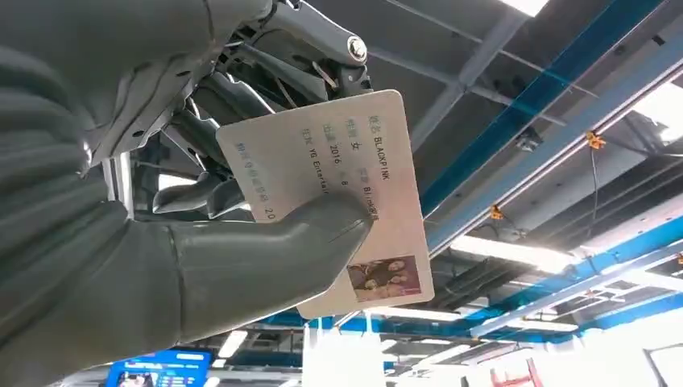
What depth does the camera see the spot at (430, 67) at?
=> 203.7cm
